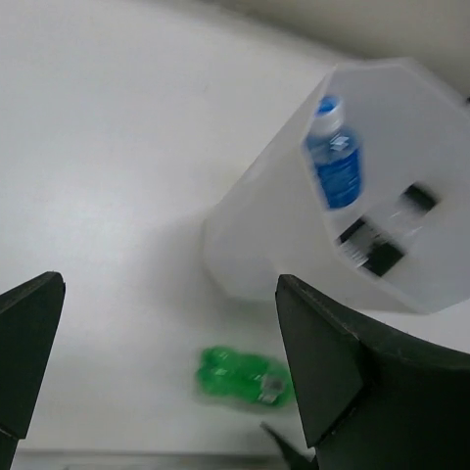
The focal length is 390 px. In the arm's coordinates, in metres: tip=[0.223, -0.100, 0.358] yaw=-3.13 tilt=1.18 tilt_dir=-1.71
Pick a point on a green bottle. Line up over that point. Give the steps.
Green bottle: pixel (229, 372)
Spot straight below the gripper: (77, 322)
Error right in the picture ≈ 0.176 m
Error up in the picture ≈ -0.057 m
Picture right, in the arm's axes = (cos(yaw), sin(yaw)) = (cos(-3.13), sin(-3.13)) = (-1.000, -0.012)
Picture up, in the arm's axes = (-sin(yaw), cos(yaw)) = (0.012, -1.000)
Move = error right × picture right + error up × picture up = 0.176 × (-1.000, -0.012) + (-0.057) × (0.012, -1.000) = (-0.177, 0.055) m
Goal = tip + move = (0.223, -0.100) + (-0.177, 0.055) = (0.046, -0.045) m
Length of the move = √((-0.177)² + 0.055²) = 0.185 m
Lined up before moving (within 0.02 m)? 0.185 ≥ 0.02, so no
